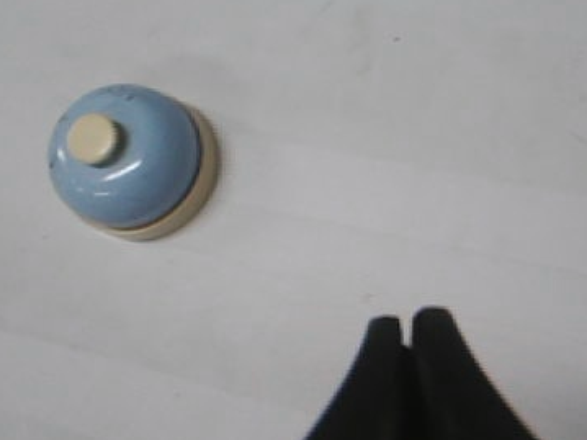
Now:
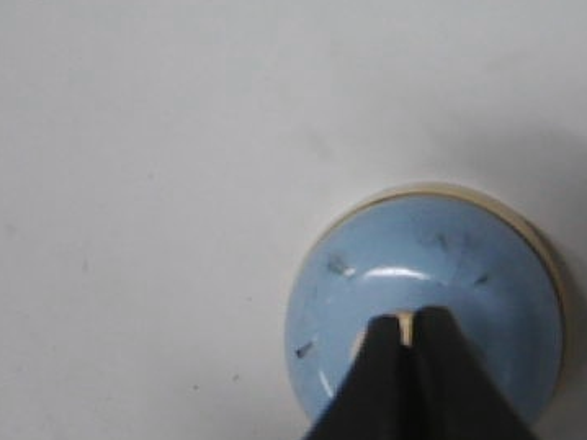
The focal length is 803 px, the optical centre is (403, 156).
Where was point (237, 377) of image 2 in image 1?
[44, 235]
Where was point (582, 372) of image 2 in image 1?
[227, 165]
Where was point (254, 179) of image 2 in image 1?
[35, 129]
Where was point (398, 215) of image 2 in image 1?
[90, 91]
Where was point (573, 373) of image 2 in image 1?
[223, 167]
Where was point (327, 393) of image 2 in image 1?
[64, 175]
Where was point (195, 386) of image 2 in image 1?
[21, 249]
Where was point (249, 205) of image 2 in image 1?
[35, 143]
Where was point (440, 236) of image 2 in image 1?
[108, 89]
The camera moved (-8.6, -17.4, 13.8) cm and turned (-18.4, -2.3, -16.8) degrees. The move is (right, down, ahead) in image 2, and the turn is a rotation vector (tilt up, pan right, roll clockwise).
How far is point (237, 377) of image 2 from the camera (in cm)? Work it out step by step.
In image 1: (44, 235)
Lens distortion: small
Without the rotation = (44, 235) rotated by (18.4, 2.3, 16.8) degrees = (99, -128)
Disparity in y = -128 - 377 = -505 px
Pixels from centre = -128 - 156 = -284 px
Depth = (focal length × move down - pixels from centre × move ahead) / disparity = (803 × (-17.4) - (-284) × 13.8) / (-505) = (-13972.2 - (-3919.2)) / (-505) = -10053 / (-505) = 19.9 cm
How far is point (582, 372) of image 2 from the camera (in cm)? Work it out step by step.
In image 1: (227, 165)
Lens distortion: small
Without the rotation = (227, 165) rotated by (18.4, 2.3, 16.8) degrees = (295, -147)
Disparity in y = -147 - 372 = -519 px
Pixels from centre = -147 - 156 = -303 px
Depth = (focal length × move down - pixels from centre × move ahead) / disparity = (803 × (-17.4) - (-303) × 13.8) / (-519) = (-13972.2 - (-4181.4)) / (-519) = -9790.8 / (-519) = 18.9 cm
